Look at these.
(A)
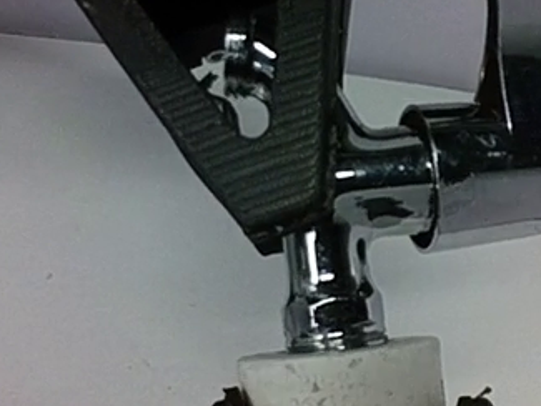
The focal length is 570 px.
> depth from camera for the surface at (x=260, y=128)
102 mm
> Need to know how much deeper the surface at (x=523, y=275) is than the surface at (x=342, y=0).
456 mm
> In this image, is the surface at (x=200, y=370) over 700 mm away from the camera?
no
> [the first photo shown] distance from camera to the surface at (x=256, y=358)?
94 mm
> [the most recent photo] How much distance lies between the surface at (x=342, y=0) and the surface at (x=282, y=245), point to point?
53 mm
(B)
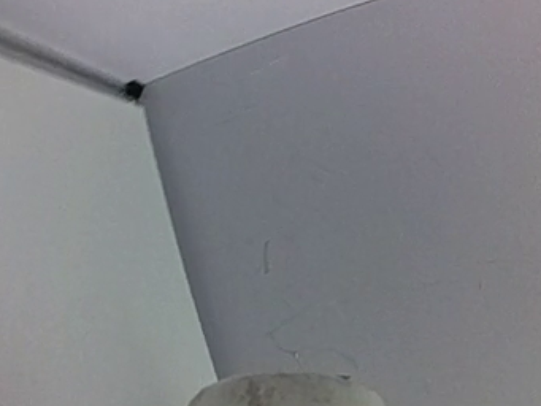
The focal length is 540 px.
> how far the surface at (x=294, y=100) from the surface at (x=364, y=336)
339 mm
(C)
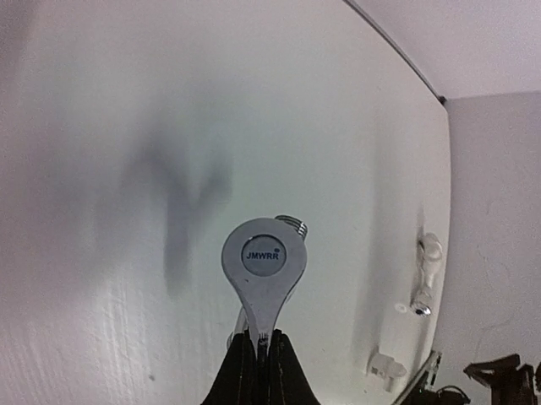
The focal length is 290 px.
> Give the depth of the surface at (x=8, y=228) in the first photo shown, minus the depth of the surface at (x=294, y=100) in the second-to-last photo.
-321 mm
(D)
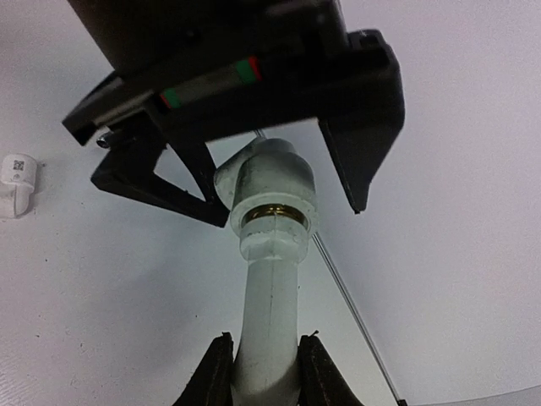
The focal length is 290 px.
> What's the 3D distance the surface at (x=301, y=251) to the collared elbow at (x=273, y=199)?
23 mm
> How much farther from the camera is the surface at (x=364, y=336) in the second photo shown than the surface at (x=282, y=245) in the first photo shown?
606 mm
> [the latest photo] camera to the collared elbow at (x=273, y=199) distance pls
113 mm
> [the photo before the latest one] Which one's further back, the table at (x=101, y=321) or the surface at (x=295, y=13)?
the surface at (x=295, y=13)
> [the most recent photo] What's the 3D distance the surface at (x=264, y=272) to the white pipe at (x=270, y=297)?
10 mm
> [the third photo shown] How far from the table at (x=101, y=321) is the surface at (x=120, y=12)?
180 mm
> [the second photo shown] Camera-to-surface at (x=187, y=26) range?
660 mm
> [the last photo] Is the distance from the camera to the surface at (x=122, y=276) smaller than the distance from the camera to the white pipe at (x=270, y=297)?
no
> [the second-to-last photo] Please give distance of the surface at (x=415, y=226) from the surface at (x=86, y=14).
512 mm
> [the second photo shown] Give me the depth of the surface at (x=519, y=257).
658 mm
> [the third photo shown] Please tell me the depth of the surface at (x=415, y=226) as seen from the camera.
447 mm
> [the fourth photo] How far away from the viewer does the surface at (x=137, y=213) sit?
315 mm
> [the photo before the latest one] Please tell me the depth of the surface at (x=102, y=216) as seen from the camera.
137 mm
